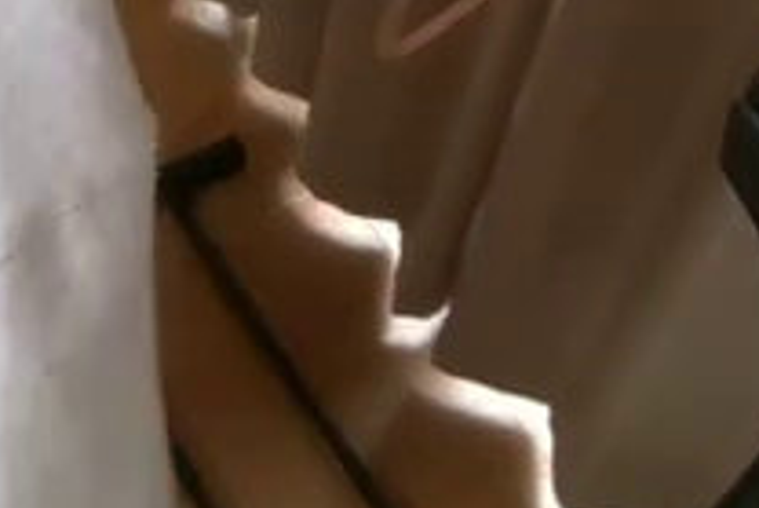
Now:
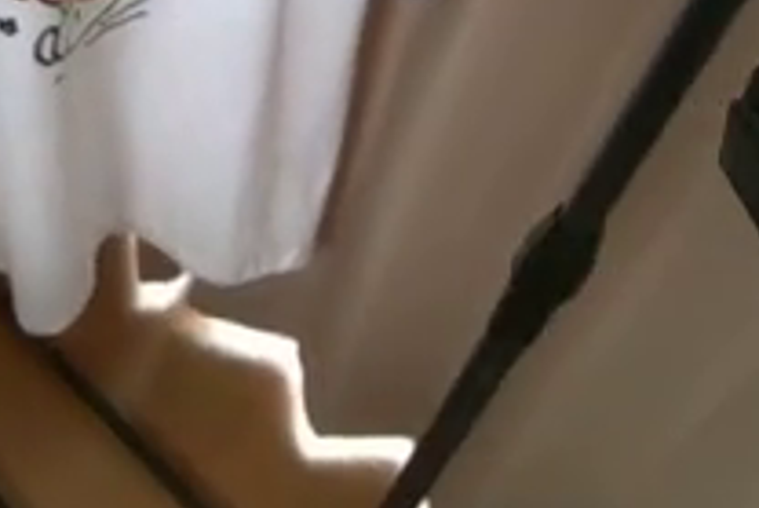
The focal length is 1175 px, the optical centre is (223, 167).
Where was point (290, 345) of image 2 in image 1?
[542, 411]
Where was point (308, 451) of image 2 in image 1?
out of view
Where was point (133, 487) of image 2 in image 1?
out of view
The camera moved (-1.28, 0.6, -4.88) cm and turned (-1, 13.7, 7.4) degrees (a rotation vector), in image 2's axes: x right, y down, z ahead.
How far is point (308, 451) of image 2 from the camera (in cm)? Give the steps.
In image 1: out of view, so can't triangulate
Estimated depth ≈ 142.4 cm
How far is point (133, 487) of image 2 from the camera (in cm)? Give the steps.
In image 1: out of view, so can't triangulate
Estimated depth ≈ 135.5 cm
